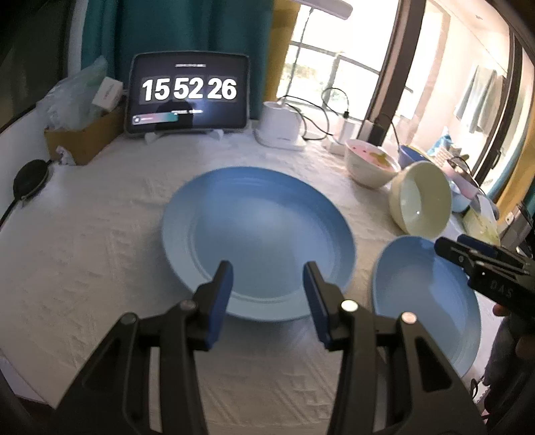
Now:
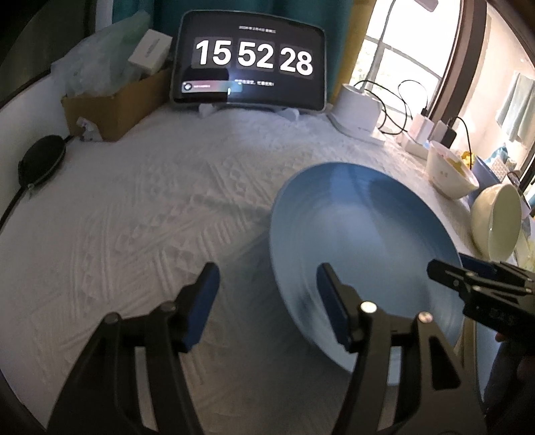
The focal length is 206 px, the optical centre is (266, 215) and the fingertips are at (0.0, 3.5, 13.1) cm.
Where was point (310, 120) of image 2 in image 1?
[233, 137]
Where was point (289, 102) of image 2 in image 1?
[216, 124]
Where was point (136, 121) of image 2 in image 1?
[100, 149]
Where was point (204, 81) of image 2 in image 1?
[148, 114]
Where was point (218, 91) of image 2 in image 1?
[159, 121]
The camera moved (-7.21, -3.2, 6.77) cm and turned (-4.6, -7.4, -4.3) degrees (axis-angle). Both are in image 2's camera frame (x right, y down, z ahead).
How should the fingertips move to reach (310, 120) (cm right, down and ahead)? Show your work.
Same point in image 1: (233, 137)
Lens distortion: too large to triangulate
Estimated depth ≈ 30.0 cm
Right of the camera ≈ 7.2 cm
Down from the camera ≈ -15.4 cm
From the fingertips = (right, down, depth) - fingertips = (7.2, -15.4, 30.0) - (0.0, 3.5, 13.1) = (7.2, -18.9, 16.9) cm
Between the fingers? no
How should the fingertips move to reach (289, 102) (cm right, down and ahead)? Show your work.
Same point in image 1: (216, 124)
Lens distortion: too large to triangulate
Estimated depth ≈ 28.3 cm
Right of the camera ≈ 3.5 cm
Down from the camera ≈ -17.6 cm
From the fingertips = (right, down, depth) - fingertips = (3.5, -17.6, 28.3) - (0.0, 3.5, 13.1) = (3.5, -21.1, 15.2) cm
Between the fingers? no
